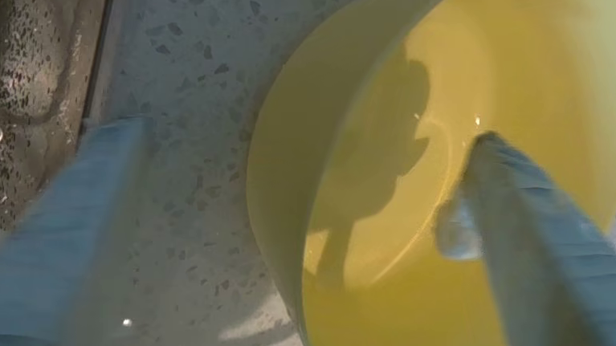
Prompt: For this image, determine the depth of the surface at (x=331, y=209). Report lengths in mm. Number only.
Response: 160

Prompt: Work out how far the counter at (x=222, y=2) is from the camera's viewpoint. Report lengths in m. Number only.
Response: 0.122

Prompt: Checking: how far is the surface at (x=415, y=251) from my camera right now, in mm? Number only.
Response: 185

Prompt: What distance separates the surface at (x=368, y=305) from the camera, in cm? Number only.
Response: 17.1

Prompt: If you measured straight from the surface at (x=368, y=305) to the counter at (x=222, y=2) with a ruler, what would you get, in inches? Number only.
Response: 4.1

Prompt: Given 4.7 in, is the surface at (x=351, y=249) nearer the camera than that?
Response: Nope

